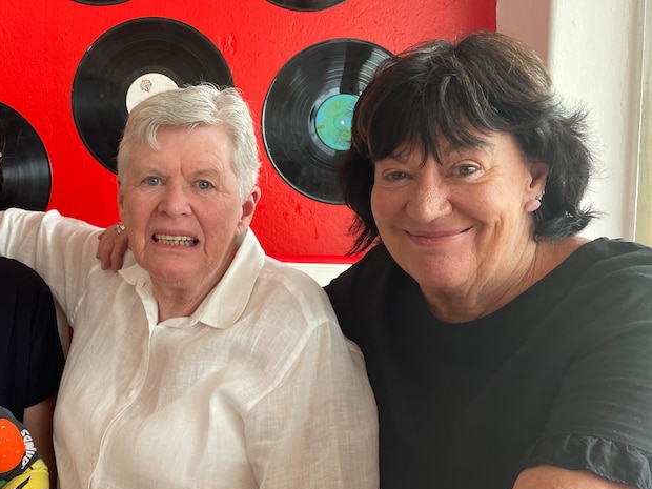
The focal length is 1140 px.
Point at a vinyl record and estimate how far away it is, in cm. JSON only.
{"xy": [317, 113], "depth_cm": 193.7}
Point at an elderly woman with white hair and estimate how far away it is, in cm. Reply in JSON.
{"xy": [198, 370], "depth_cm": 131.4}
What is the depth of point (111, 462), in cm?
133.6
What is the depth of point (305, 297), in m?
1.311
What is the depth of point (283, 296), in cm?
131.4
